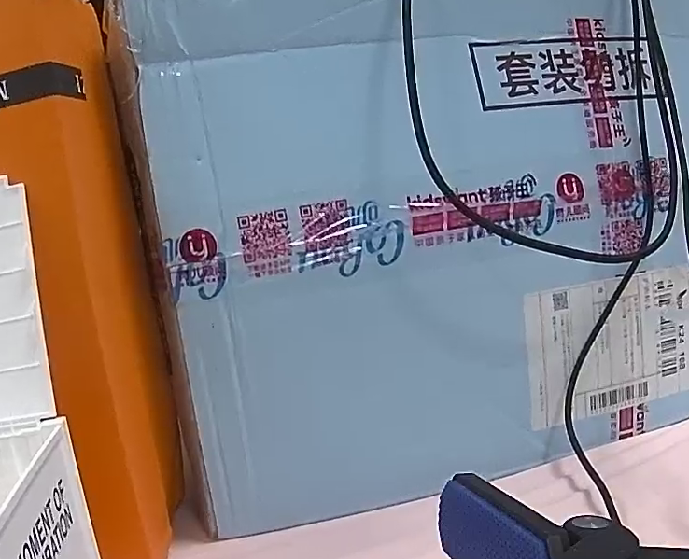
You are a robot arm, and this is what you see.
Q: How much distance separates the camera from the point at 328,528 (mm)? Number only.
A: 332
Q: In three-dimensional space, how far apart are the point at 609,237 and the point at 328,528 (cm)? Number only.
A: 21.5
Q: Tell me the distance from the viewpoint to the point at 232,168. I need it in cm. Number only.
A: 31.7
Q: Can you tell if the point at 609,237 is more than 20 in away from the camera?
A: no
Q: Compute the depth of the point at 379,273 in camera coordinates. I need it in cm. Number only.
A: 33.7
